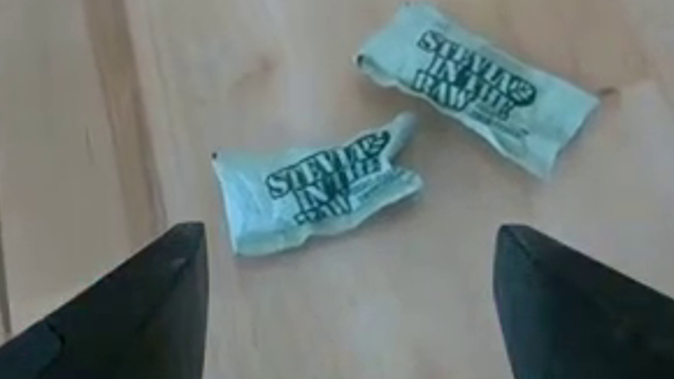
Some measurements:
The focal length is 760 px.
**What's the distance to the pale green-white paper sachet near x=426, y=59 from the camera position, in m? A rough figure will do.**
roughly 0.19 meters

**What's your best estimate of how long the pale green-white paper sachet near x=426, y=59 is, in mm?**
roughly 54 millimeters

